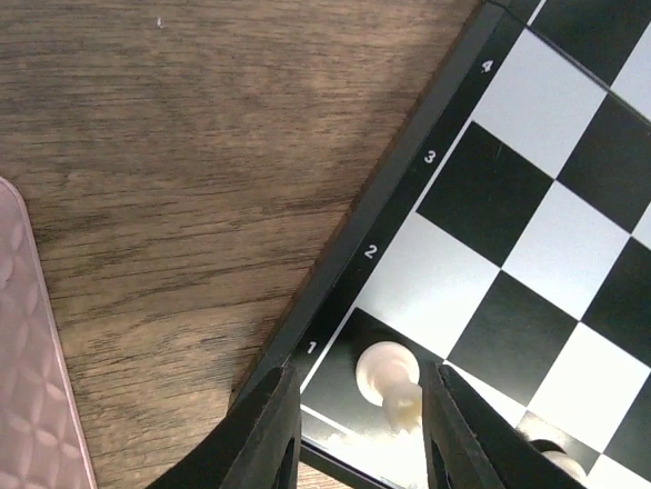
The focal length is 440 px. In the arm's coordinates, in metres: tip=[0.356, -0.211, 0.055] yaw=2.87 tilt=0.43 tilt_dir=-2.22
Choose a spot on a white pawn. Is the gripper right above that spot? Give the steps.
White pawn: at (386, 368)
Spot straight below the gripper: (345, 351)
Gap right in the picture ~ 0.010 m
Gap up in the picture ~ -0.002 m
Picture right, in the arm's axes = (cos(yaw), sin(yaw)) = (cos(2.87), sin(2.87)) = (-0.963, 0.268)
Picture up, in the arm's axes = (-sin(yaw), cos(yaw)) = (-0.268, -0.963)
Move = gap right * picture right + gap up * picture up = 0.010 * (-0.963, 0.268) + (-0.002) * (-0.268, -0.963) = (-0.009, 0.005) m
Target = tip + move = (0.356, -0.211) + (-0.009, 0.005) = (0.347, -0.206) m
Length of the move = sqrt((-0.009)**2 + 0.005**2) = 0.010 m
Lined up (within 0.02 m)? 0.010 < 0.02, so yes
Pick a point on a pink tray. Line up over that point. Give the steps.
Pink tray: at (42, 446)
Spot straight below the gripper: (345, 351)
Gap right in the picture ~ -0.078 m
Gap up in the picture ~ -0.019 m
Picture right, in the arm's axes = (cos(yaw), sin(yaw)) = (cos(2.87), sin(2.87)) = (-0.963, 0.268)
Picture up, in the arm's axes = (-sin(yaw), cos(yaw)) = (-0.268, -0.963)
Move = gap right * picture right + gap up * picture up = -0.078 * (-0.963, 0.268) + (-0.019) * (-0.268, -0.963) = (0.080, -0.003) m
Target = tip + move = (0.356, -0.211) + (0.080, -0.003) = (0.436, -0.214) m
Length of the move = sqrt(0.080**2 + (-0.003)**2) = 0.080 m
Lined up before moving (within 0.02 m)? 0.080 >= 0.02, so no
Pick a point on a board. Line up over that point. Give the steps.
Board: at (524, 242)
Spot straight below the gripper: (345, 351)
Gap right in the picture ~ 0.055 m
Gap up in the picture ~ 0.030 m
Picture right, in the arm's axes = (cos(yaw), sin(yaw)) = (cos(2.87), sin(2.87)) = (-0.963, 0.268)
Picture up, in the arm's axes = (-sin(yaw), cos(yaw)) = (-0.268, -0.963)
Move = gap right * picture right + gap up * picture up = 0.055 * (-0.963, 0.268) + 0.030 * (-0.268, -0.963) = (-0.061, -0.014) m
Target = tip + move = (0.356, -0.211) + (-0.061, -0.014) = (0.295, -0.225) m
Length of the move = sqrt((-0.061)**2 + (-0.014)**2) = 0.063 m
Lined up before moving (within 0.02 m)? 0.063 >= 0.02, so no
